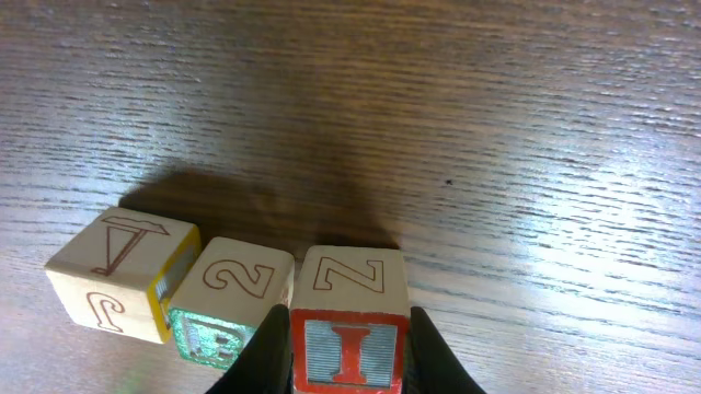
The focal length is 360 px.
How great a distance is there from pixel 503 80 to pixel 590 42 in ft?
0.06

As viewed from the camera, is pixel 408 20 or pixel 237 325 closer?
pixel 408 20

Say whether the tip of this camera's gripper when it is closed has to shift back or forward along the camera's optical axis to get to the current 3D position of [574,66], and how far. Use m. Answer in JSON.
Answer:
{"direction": "back", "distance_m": 0.019}

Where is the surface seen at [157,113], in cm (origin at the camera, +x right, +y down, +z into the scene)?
(-5.4, -2.3, 9.9)

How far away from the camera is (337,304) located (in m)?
0.09

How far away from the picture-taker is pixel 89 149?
0.364ft

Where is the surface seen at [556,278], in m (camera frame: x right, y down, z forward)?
(0.066, 0.026, 0.111)

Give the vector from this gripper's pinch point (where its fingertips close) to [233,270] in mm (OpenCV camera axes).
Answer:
(-35, -11, 16)

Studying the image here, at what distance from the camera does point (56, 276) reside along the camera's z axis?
0.323ft

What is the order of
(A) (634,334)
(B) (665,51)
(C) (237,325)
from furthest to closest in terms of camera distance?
(A) (634,334) → (C) (237,325) → (B) (665,51)

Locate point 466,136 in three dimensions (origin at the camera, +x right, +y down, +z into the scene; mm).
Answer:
(30, -15, 89)

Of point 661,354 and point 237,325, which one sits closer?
point 237,325

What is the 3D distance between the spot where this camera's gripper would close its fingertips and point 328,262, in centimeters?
1.8

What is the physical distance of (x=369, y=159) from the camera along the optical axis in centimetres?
9.7

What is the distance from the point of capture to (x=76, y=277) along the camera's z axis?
0.10 metres

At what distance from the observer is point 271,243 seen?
0.400 feet

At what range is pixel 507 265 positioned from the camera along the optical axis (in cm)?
11.1

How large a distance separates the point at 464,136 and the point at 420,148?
1.1 centimetres

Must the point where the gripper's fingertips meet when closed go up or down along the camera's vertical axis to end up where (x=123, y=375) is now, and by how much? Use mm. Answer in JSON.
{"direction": "down", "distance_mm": 71}

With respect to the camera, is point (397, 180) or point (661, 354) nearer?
point (397, 180)

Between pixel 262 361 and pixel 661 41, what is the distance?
0.10 metres

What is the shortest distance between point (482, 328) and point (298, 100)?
0.342 ft

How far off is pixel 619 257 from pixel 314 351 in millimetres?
91

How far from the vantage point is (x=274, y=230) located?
0.388 feet

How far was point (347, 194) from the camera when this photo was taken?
0.10 meters

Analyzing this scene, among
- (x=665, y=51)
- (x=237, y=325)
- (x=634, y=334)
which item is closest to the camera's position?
(x=665, y=51)

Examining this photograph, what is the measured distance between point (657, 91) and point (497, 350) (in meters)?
0.10
